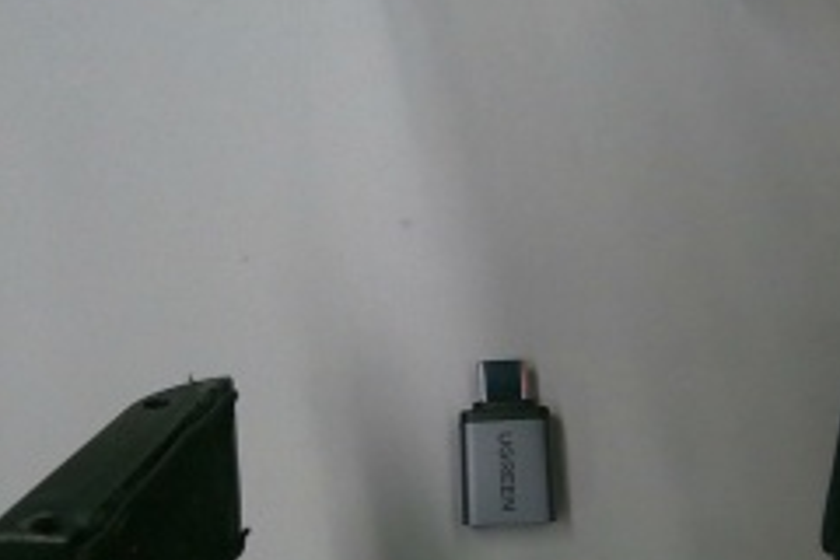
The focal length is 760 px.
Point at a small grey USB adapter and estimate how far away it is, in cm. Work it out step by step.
Location: (505, 421)
Opposite edges: (503, 361), (509, 522)
Size in pixels = sqrt((509 - 503)**2 + (522 - 361)**2) = 161 px
Physical size ~ 2.6 cm
Distance from the camera = focal length * physical size / size in pixels = 760 * 2.6 / 161 = 12.3 cm
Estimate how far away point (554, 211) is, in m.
0.135
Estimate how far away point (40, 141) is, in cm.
14.6
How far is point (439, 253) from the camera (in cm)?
13.5
